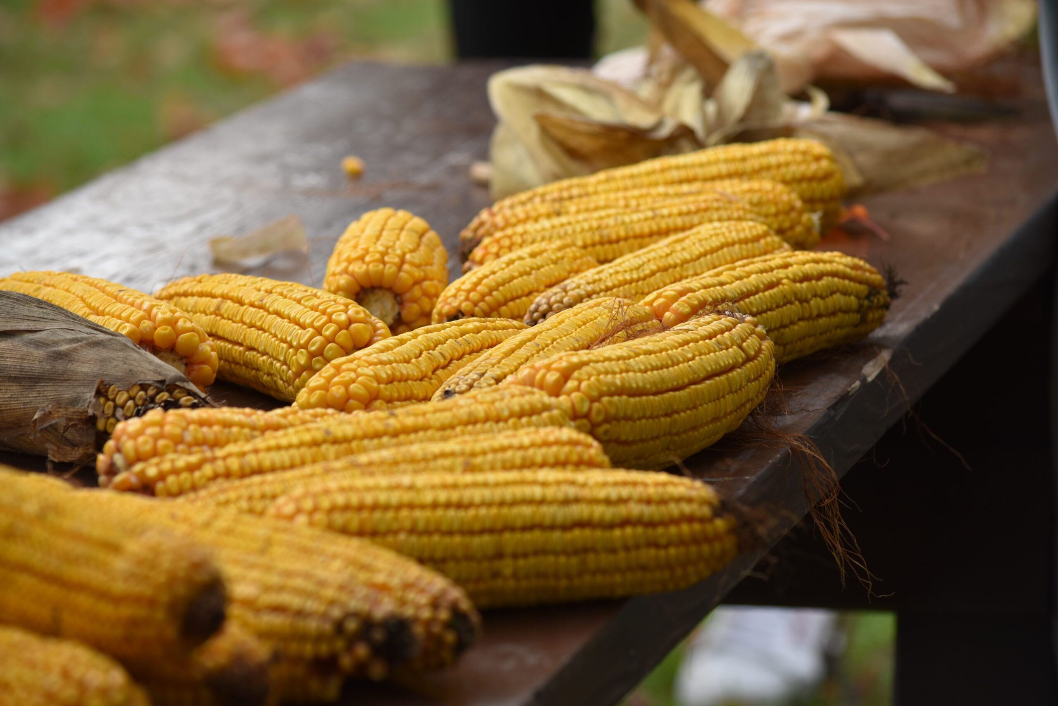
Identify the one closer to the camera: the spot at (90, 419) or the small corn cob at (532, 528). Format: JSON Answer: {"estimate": "small corn cob at (532, 528)"}
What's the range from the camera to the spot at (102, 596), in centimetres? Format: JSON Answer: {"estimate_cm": 47.2}
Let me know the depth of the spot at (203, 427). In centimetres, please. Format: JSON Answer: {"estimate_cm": 58.6}
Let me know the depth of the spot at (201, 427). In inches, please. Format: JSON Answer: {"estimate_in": 23.1}
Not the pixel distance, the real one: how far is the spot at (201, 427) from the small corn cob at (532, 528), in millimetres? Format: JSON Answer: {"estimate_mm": 138}
